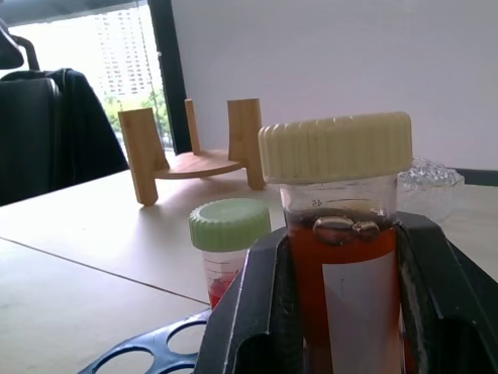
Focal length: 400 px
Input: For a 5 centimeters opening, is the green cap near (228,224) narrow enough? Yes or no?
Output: yes
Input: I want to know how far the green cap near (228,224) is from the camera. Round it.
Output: 16 centimeters
